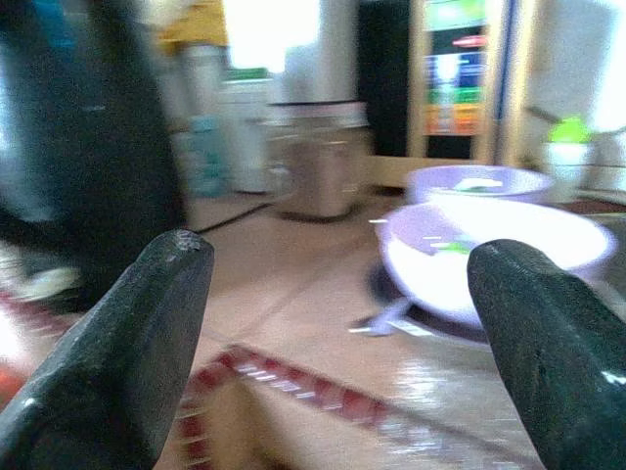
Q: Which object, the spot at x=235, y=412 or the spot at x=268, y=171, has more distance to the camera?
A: spot at x=268, y=171
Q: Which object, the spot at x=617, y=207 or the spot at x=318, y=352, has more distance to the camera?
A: spot at x=617, y=207
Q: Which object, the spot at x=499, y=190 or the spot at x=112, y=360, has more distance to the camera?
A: spot at x=499, y=190
